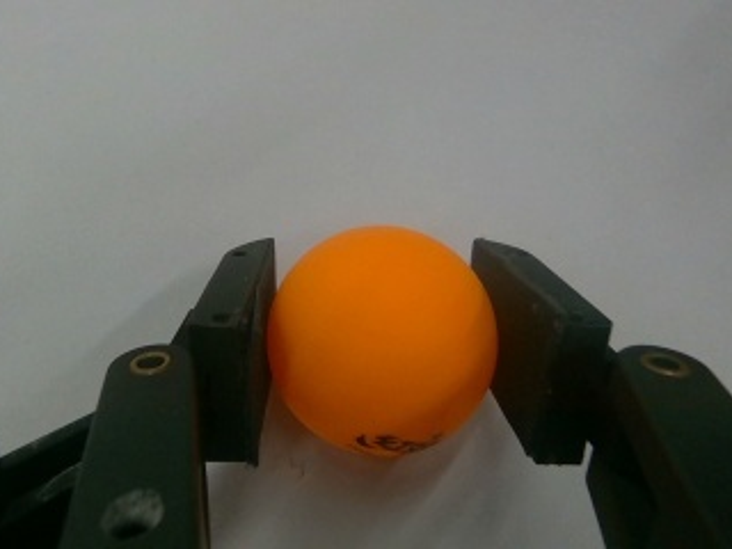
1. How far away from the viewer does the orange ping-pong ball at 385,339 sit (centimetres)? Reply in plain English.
It's about 7.0 cm away.
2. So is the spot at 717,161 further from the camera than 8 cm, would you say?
yes
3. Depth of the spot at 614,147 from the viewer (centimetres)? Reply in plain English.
That's 16.0 cm.
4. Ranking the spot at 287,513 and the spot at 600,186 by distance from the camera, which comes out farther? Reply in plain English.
The spot at 600,186 is further away.
